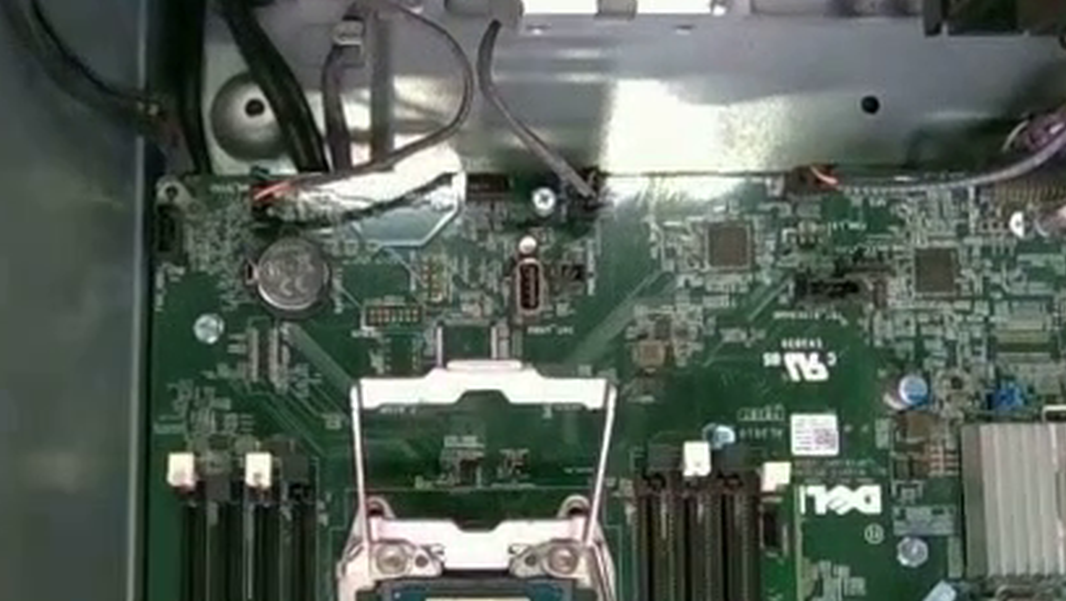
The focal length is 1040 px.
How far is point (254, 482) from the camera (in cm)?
27.7
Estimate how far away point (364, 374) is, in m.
0.292
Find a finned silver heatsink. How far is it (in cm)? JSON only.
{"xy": [1056, 492], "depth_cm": 27.8}
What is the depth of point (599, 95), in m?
0.312
